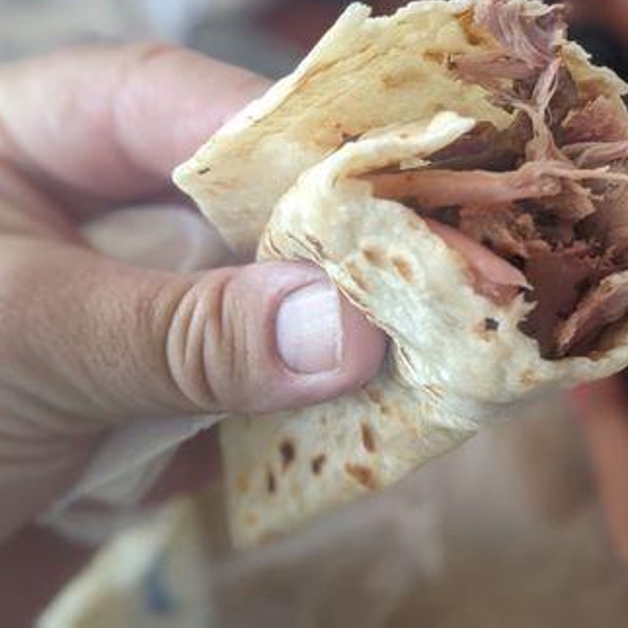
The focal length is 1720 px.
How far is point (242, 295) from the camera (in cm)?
29.1
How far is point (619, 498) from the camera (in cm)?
41.6
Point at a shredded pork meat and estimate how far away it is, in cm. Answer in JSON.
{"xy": [560, 190], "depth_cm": 27.3}
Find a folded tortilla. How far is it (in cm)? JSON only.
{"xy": [449, 235], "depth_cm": 26.6}
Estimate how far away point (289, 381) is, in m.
0.30
